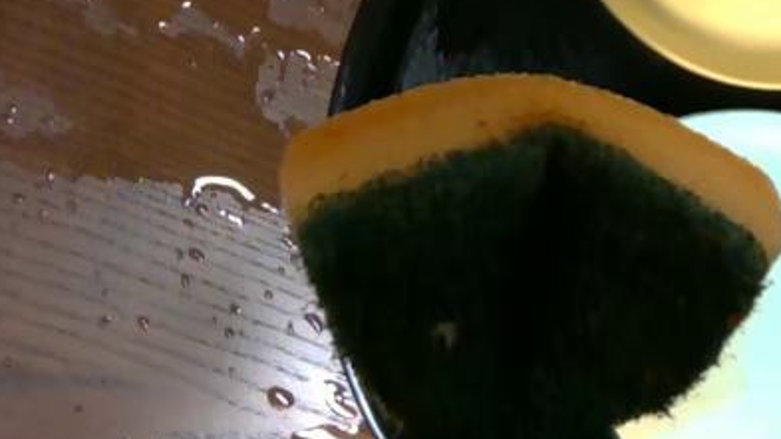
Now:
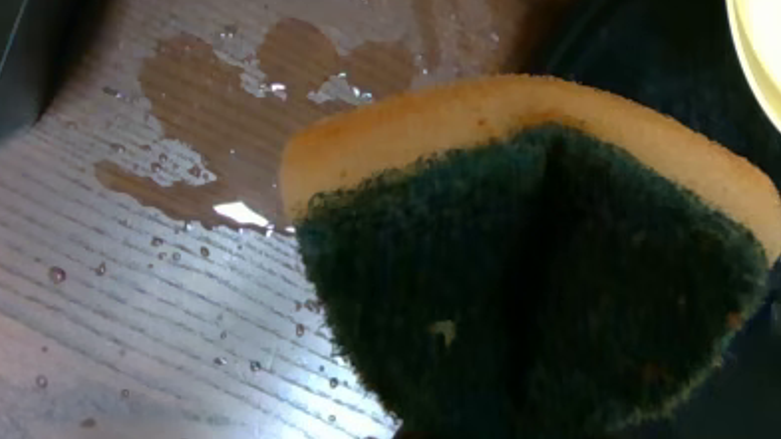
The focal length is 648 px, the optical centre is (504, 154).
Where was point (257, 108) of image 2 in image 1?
[106, 46]
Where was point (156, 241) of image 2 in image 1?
[17, 198]
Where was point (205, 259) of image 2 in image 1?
[73, 213]
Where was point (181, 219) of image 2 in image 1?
[41, 172]
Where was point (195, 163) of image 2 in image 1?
[47, 111]
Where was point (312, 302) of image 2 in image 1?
[198, 251]
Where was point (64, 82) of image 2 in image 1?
out of view
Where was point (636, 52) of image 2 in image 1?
out of view
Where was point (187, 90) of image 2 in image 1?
[28, 32]
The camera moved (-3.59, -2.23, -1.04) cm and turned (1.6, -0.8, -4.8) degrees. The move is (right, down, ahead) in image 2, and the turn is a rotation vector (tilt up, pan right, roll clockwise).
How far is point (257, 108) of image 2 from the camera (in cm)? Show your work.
Same point in image 1: (106, 46)
Lens distortion: small
Without the rotation = (106, 46) rotated by (-1.6, 0.8, 4.8) degrees = (130, 33)
Disparity in x = 130 - 257 = -127 px
Pixels from centre = 130 - 504 = -374 px
Depth = (focal length × move right - pixels from centre × move ahead) / disparity = (648 × (-3.59) - (-374) × (-1.04)) / (-127) = (-2326.32 - 388.96) / (-127) = -2715.28 / (-127) = 21.4 cm
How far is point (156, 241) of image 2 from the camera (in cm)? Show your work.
Same point in image 1: (17, 198)
Lens distortion: small
Without the rotation = (17, 198) rotated by (-1.6, 0.8, 4.8) degrees = (28, 175)
Disparity in x = 28 - 156 = -128 px
Pixels from centre = 28 - 504 = -476 px
Depth = (focal length × move right - pixels from centre × move ahead) / disparity = (648 × (-3.59) - (-476) × (-1.04)) / (-128) = (-2326.32 - 495.04) / (-128) = -2821.36 / (-128) = 22.0 cm
